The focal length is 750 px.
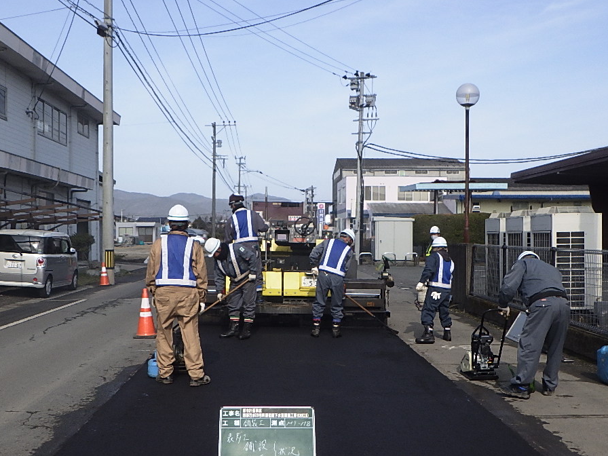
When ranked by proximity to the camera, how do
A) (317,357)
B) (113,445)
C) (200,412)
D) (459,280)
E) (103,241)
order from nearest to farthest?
(113,445) < (200,412) < (317,357) < (459,280) < (103,241)

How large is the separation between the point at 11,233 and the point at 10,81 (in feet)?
31.9

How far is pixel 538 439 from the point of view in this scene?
20.9 ft

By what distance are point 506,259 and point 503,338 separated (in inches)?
213

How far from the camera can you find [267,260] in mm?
13587

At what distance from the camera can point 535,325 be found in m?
7.92

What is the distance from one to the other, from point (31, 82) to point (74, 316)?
17.0 metres

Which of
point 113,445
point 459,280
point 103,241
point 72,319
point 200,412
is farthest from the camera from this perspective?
point 103,241

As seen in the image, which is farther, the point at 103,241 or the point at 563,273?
the point at 103,241

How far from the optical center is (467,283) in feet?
55.2

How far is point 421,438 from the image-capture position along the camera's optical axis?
246 inches

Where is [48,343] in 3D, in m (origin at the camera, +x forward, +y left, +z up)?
(11.35, 3.92, -1.77)

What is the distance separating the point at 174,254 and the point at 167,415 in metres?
1.91

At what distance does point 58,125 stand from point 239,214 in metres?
24.5

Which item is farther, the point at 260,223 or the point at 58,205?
the point at 58,205

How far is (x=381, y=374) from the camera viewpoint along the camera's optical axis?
8.91 metres

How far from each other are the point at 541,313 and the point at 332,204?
61.5 meters

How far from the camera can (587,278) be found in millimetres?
10765

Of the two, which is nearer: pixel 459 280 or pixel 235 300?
pixel 235 300

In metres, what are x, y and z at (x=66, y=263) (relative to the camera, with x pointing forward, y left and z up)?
(20.92, 6.70, -1.01)

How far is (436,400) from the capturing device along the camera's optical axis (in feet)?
25.2

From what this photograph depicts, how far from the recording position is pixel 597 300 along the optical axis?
10.4 m

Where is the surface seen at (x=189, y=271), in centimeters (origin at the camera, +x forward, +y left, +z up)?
(805, 124, -47)
